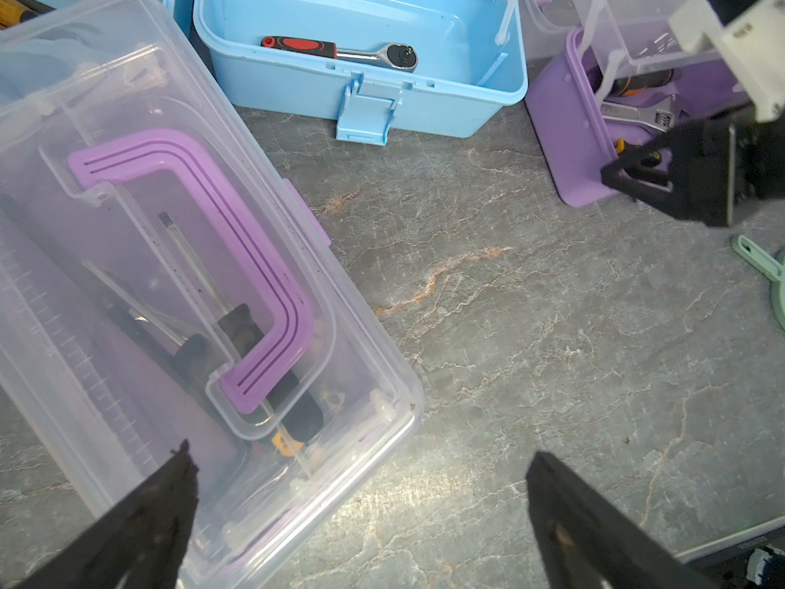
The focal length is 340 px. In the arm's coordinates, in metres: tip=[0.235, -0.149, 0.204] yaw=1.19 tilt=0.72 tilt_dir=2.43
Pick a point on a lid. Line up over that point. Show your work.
Lid: pixel (79, 193)
Where the gripper would land: (287, 397)
Offset right in the image ≈ -0.108 m
Offset up in the image ≈ 0.097 m
Image right, in the arm's axes = (cos(yaw), sin(yaw)) = (cos(1.19), sin(1.19)) = (0.372, 0.928)
Image up, in the arm's axes = (-sin(yaw), cos(yaw)) = (-0.928, 0.372)
Move = offset right × image right + offset up × image up = -0.108 × (0.372, 0.928) + 0.097 × (-0.928, 0.372) = (-0.130, -0.064) m
Goal = tip + move = (0.235, -0.149) + (-0.130, -0.064) = (0.105, -0.213) m
Length of the move = √((-0.130)² + (-0.064)²) = 0.145 m
Lined up already (within 0.02 m)? 0.145 ≥ 0.02, so no
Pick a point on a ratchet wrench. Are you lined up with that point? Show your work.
Ratchet wrench: pixel (396, 56)
Where the gripper would land: (287, 397)
Offset right in the image ≈ 0.091 m
Offset up in the image ≈ 0.298 m
Image right, in the arm's axes = (cos(yaw), sin(yaw)) = (cos(1.19), sin(1.19)) = (0.372, 0.928)
Image up, in the arm's axes = (-sin(yaw), cos(yaw)) = (-0.928, 0.372)
Move = offset right × image right + offset up × image up = 0.091 × (0.372, 0.928) + 0.298 × (-0.928, 0.372) = (-0.243, 0.195) m
Goal = tip + move = (0.235, -0.149) + (-0.243, 0.195) = (-0.008, 0.046) m
Length of the move = √((-0.243)² + 0.195²) = 0.312 m
Lined up (within 0.02 m)? 0.312 ≥ 0.02, so no
